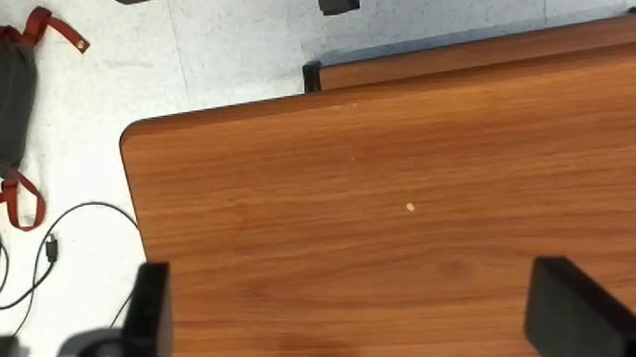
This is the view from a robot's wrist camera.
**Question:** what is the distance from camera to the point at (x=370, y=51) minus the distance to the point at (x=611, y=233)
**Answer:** 75.8 centimeters more distance.

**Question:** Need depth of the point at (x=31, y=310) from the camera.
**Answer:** 140.9 centimeters, roughly.

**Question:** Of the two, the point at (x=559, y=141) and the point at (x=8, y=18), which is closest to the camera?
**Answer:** The point at (x=559, y=141).

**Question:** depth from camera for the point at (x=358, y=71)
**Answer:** Roughly 108.5 centimeters from the viewpoint.

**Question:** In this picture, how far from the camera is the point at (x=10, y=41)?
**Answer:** Close to 118.2 centimeters.

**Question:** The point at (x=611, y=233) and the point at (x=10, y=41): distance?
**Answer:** ~110.1 centimeters

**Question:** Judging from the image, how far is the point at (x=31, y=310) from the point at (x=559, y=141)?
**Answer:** The distance is about 130.7 centimeters.

